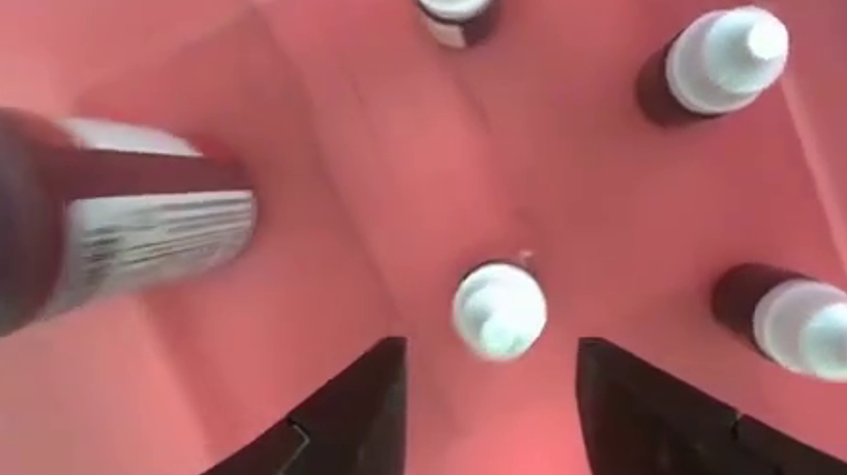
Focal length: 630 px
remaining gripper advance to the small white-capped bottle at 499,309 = 7 mm
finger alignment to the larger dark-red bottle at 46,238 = left 65 mm, up 29 mm
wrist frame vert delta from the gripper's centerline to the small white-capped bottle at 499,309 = up 9 mm
